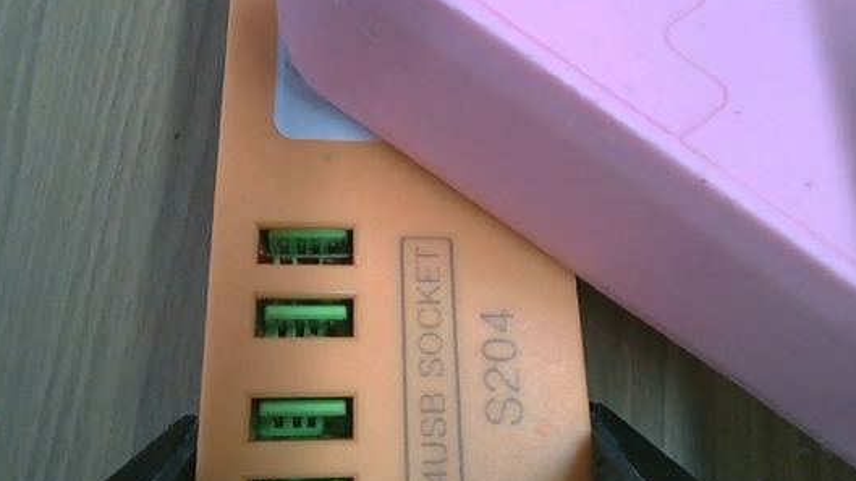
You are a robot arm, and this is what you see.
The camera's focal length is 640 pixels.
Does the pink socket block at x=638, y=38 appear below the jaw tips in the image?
No.
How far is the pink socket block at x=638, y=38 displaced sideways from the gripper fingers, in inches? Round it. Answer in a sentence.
Laterally, the pink socket block at x=638, y=38 lies away from the gripper tips by 1 inch to the right.
